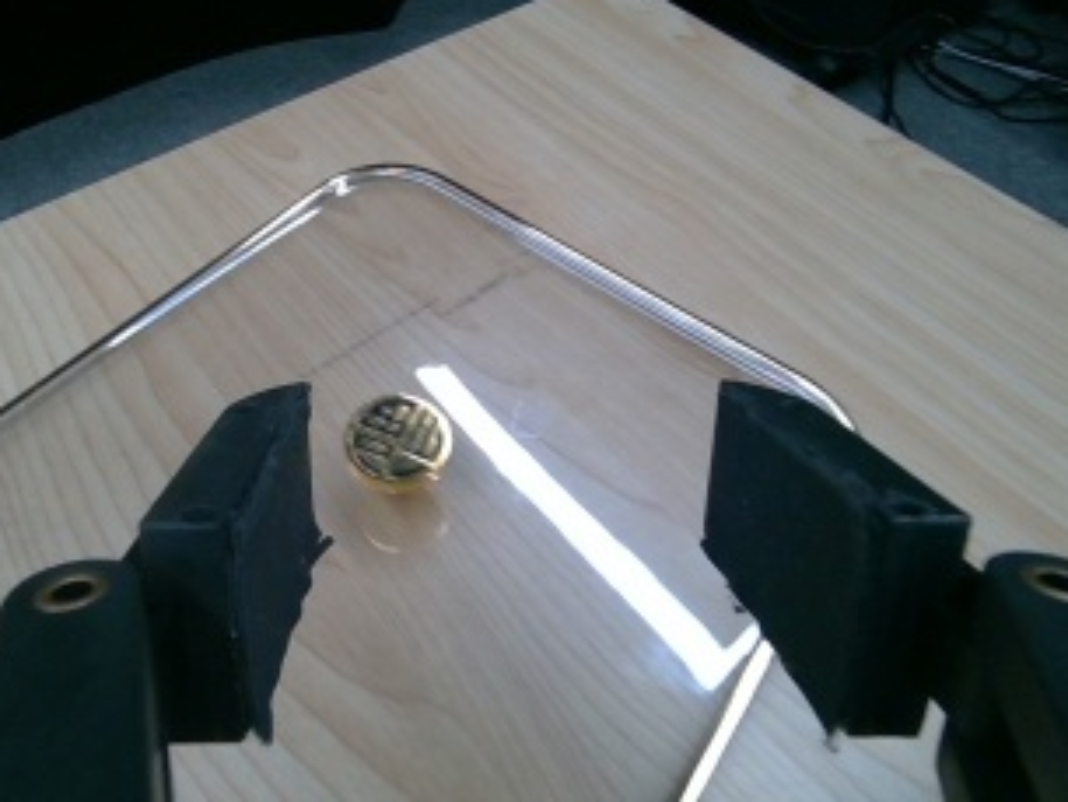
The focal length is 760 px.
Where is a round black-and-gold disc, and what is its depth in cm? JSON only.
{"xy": [400, 432], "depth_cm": 23.8}
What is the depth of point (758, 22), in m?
1.408
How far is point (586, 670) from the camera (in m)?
0.225
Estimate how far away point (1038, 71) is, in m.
1.479
